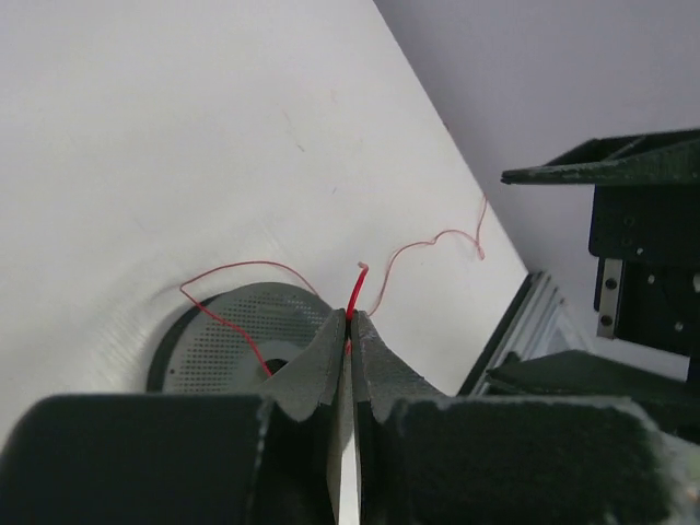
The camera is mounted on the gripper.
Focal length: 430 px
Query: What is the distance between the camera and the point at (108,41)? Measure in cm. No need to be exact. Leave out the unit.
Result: 42
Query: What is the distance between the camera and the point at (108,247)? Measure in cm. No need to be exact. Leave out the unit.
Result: 39
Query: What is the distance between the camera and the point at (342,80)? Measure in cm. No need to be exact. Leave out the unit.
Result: 60
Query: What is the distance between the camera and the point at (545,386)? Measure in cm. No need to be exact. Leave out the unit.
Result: 18
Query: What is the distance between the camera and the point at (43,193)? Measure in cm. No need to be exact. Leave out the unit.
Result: 36
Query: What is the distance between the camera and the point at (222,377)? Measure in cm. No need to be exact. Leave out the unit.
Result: 37
